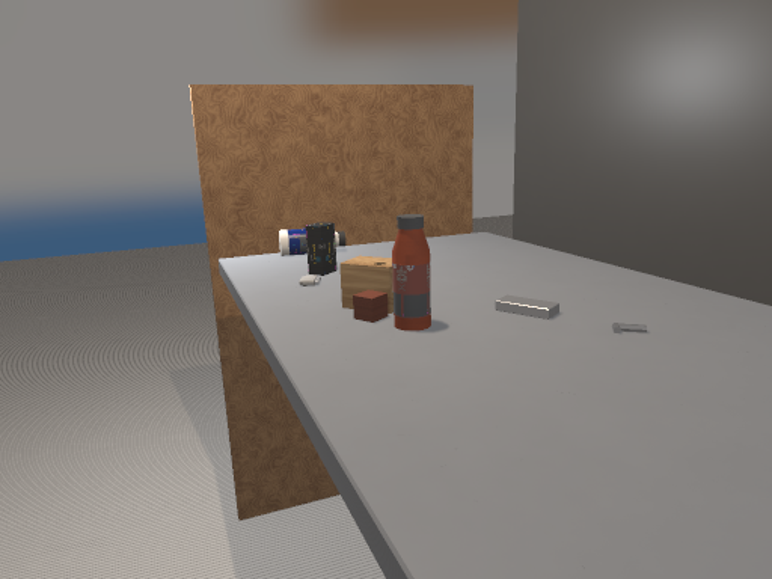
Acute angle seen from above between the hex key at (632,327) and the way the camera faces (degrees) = 73
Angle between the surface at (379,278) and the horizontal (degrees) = 90
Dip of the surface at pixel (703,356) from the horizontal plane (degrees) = 0
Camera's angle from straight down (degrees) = 75
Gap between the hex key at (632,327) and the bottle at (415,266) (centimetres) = 19.9
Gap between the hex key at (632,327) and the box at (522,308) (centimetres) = 7.0
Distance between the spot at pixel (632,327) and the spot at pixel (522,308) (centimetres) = 12.6
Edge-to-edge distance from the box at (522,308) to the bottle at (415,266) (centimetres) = 9.4
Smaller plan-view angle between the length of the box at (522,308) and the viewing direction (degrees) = 51
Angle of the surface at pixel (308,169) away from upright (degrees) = 0
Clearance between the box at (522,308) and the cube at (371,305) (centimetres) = 13.4
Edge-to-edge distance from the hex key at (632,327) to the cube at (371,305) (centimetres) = 25.7
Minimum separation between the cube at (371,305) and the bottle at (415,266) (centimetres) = 2.3
